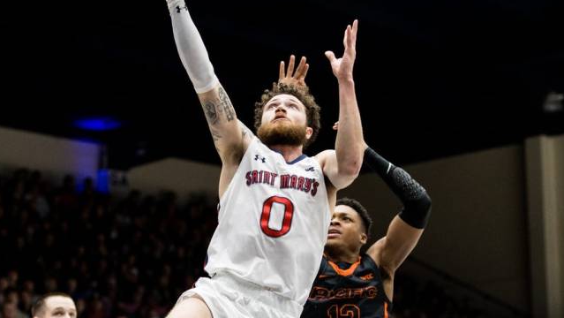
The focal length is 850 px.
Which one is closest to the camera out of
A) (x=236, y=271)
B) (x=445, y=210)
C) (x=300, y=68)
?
(x=236, y=271)

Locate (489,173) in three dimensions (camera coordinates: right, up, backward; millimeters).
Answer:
(5251, -369, -21710)

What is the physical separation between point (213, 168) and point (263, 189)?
1847 centimetres

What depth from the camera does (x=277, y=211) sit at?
4.11 m

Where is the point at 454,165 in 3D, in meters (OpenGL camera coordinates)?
(4.49, -0.17, -22.37)

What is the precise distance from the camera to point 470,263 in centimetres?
2193

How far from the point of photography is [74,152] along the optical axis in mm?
19534

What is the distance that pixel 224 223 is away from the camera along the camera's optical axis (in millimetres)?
4133

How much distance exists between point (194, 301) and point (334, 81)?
1225 cm

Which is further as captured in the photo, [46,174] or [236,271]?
[46,174]

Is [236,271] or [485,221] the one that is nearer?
[236,271]

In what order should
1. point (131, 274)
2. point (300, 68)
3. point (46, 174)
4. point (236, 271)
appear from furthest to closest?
point (46, 174)
point (131, 274)
point (300, 68)
point (236, 271)

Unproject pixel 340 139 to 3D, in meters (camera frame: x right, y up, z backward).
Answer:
(0.28, 0.10, -4.14)

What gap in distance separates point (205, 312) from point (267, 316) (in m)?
0.33

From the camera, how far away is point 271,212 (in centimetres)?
410

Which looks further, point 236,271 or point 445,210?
point 445,210

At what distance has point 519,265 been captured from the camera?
20868mm

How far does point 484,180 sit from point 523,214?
4.60 feet

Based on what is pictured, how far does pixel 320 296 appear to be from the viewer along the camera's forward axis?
522 cm

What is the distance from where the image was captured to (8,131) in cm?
1844

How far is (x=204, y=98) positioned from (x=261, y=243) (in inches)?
29.9

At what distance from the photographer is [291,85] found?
4.78 metres

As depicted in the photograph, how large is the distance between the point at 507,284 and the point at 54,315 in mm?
16503
